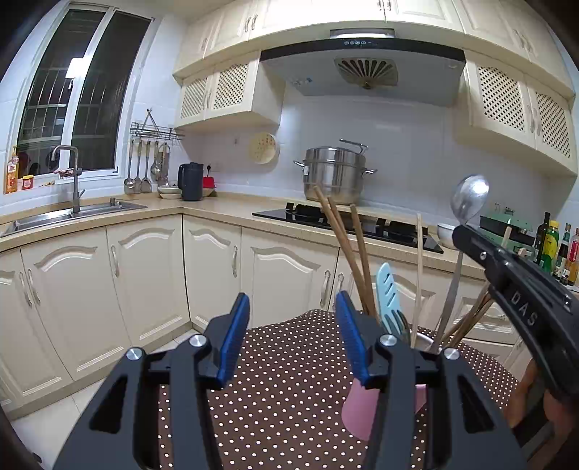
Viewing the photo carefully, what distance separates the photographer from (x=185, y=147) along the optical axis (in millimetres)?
1547

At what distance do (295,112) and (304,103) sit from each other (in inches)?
3.59

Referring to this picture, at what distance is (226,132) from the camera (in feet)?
5.042

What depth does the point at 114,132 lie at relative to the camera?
3.379 ft

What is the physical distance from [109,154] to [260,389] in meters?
1.660

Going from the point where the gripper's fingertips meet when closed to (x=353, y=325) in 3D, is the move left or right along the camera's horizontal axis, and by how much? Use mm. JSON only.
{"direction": "right", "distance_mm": 28}

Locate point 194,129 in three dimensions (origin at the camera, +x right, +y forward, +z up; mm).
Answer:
(-755, 1458, 874)

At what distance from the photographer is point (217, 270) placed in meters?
1.009

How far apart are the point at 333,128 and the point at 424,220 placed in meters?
0.743

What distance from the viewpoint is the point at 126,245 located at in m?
0.790

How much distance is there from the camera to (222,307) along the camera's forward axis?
1051 mm

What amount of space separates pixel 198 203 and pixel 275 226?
0.662 metres

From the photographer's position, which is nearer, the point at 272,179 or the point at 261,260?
the point at 261,260

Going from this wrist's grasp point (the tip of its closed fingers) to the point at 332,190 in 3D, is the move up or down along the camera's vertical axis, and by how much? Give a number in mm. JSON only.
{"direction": "up", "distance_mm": 253}

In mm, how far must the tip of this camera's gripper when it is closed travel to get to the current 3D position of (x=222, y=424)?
179

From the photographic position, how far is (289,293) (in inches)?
33.09

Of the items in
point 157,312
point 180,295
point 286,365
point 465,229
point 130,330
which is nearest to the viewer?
point 465,229

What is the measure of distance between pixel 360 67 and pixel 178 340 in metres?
1.766

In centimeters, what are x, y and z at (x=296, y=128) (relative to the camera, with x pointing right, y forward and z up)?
(3.4, 129.1, 72.0)

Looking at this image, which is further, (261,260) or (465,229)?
(261,260)

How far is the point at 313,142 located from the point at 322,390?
1303 mm

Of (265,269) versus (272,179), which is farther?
(272,179)

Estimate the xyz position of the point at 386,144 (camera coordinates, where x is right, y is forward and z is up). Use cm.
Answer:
(52.7, 107.2, 53.9)

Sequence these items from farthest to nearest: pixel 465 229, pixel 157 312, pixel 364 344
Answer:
1. pixel 157 312
2. pixel 465 229
3. pixel 364 344

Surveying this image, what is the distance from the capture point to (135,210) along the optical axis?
0.851 meters

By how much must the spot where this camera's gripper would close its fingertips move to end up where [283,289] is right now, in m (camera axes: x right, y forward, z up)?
(-0.029, 0.719, -0.149)

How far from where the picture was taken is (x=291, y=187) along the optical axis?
138.9 cm
